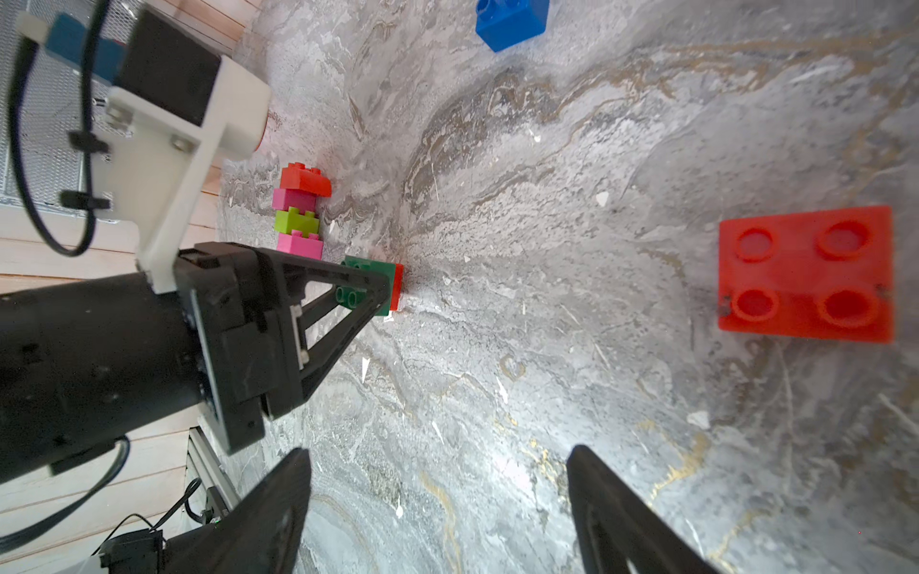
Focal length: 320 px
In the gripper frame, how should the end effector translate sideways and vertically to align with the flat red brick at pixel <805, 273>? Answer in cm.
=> In the tool frame, pointing the fingers straight at the flat red brick at pixel <805, 273> calls for a shift of 9.7 centimeters to the right and 5.1 centimeters up.
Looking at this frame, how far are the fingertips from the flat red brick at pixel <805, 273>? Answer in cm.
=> Roughly 11.1 centimeters.
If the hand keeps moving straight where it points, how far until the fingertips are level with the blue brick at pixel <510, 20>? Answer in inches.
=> Close to 5.5 inches.
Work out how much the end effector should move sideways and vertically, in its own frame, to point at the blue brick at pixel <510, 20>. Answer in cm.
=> The in-plane displacement from the gripper axis to the blue brick at pixel <510, 20> amounts to 3.4 centimeters to the right and 12.7 centimeters up.
